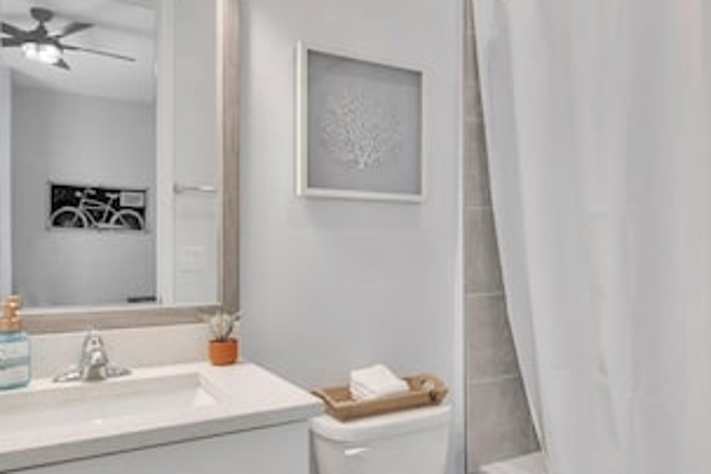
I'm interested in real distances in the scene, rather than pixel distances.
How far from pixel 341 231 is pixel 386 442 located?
23.8 inches

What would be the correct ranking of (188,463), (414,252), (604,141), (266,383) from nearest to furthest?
(188,463) < (266,383) < (604,141) < (414,252)

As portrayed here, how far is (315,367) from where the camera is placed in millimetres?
1691

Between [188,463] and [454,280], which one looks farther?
[454,280]

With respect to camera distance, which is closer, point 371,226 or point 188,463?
point 188,463

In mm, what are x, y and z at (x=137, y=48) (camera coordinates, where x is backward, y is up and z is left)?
(-1522, 456, 524)

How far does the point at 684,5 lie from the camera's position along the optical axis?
1.34 meters

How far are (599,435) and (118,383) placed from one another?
123 centimetres

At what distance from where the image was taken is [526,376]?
1.79 meters

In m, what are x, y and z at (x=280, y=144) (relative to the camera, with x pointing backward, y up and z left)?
(-1.67, 0.25, 0.20)

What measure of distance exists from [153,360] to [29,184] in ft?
1.61

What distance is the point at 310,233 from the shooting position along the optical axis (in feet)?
5.58

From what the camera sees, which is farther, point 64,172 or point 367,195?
point 367,195

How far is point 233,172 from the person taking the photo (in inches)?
62.3

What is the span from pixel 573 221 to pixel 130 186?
1.17 meters

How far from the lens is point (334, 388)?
1.66 meters

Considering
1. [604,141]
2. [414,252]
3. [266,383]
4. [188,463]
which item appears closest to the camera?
[188,463]

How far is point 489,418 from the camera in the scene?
1.90 metres

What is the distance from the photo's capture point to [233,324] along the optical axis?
1.52 metres

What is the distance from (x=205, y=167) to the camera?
157 cm

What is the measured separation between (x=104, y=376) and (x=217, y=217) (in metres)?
0.46

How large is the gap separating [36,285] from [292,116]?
757mm

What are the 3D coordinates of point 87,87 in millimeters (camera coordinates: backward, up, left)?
(-1479, 347, 624)
